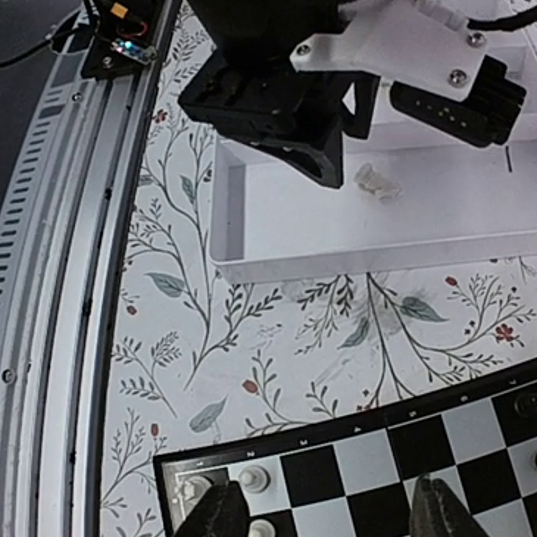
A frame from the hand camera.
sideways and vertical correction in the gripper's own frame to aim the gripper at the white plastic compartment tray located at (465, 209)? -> Right by 10.5 cm; down by 3.7 cm.
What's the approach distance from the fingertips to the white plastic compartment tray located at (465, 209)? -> 26.5 cm.
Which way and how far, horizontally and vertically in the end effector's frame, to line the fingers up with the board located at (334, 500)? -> Right by 0.8 cm; down by 15.0 cm.
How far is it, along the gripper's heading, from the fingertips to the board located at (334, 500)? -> 10.9 cm.
